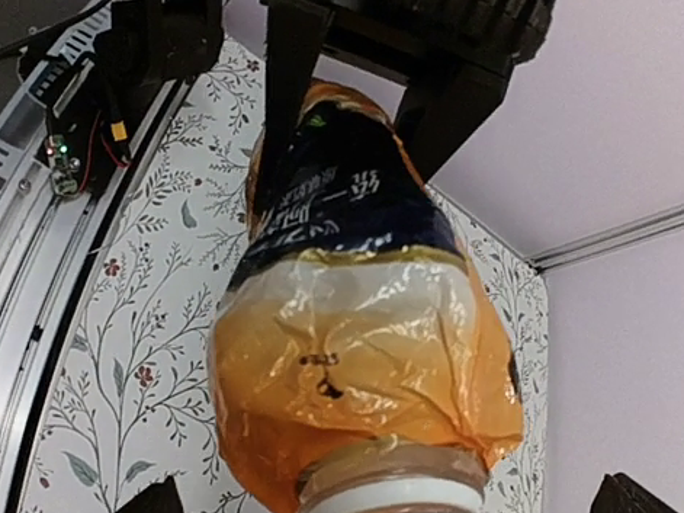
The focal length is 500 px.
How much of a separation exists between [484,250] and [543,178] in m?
0.151

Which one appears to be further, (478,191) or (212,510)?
(478,191)

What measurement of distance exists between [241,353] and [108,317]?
341 millimetres

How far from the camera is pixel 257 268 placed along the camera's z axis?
9.5 cm

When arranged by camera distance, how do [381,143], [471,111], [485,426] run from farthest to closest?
[471,111] → [381,143] → [485,426]

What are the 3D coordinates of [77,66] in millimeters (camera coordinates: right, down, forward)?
(-249, -176, 395)

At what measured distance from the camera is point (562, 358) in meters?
0.798

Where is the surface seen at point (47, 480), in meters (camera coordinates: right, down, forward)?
(-0.221, 0.163, 0.297)

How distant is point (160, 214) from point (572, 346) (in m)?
0.704

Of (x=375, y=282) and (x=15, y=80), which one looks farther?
(x=15, y=80)

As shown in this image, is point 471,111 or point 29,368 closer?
point 471,111

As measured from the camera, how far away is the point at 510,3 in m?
0.076

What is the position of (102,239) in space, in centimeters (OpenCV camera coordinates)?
(-20.2, -1.5, 38.5)

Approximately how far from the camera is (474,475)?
6.9cm

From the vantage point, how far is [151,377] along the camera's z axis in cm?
38.0

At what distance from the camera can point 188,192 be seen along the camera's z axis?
452mm

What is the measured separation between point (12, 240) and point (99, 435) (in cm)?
16.5

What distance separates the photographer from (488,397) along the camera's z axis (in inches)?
2.97

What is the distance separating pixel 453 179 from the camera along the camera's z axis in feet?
2.542

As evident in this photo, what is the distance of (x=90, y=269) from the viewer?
371 millimetres

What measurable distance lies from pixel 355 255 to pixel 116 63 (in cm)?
32.4

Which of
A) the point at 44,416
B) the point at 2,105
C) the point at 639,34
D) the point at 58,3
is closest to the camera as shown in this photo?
the point at 44,416
